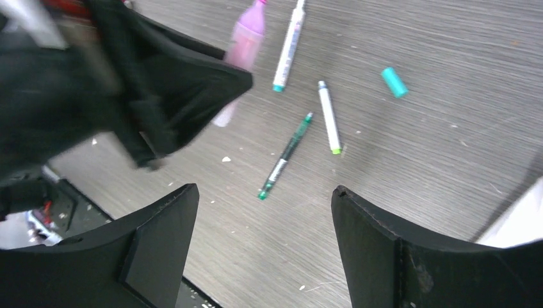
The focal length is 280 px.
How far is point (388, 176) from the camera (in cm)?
28.6
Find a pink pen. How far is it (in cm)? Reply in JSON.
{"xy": [248, 34], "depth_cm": 19.0}
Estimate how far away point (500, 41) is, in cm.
24.2
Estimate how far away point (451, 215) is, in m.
0.26
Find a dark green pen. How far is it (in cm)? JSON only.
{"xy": [294, 140], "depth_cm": 32.0}
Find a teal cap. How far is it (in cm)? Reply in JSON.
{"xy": [398, 89], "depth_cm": 26.9}
